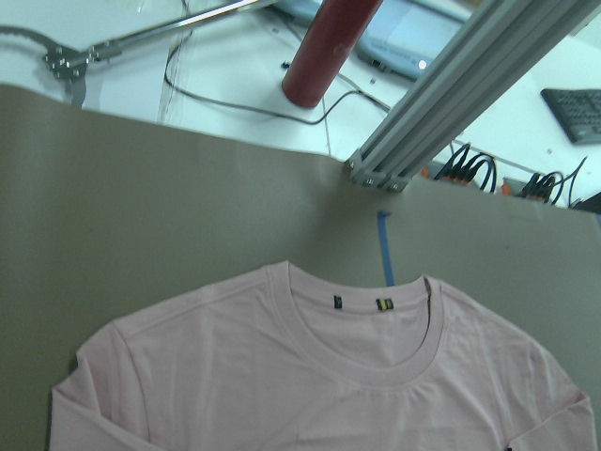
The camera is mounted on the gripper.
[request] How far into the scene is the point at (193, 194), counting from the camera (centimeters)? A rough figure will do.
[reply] Approximately 40cm.
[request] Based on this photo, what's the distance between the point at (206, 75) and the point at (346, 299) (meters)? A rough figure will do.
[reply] Approximately 0.39m.
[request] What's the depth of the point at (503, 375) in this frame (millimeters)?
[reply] Approximately 445mm.
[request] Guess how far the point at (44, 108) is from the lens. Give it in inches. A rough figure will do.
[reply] Approximately 15in.
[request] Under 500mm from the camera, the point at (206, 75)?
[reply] No.
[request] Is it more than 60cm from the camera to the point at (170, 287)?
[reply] No.
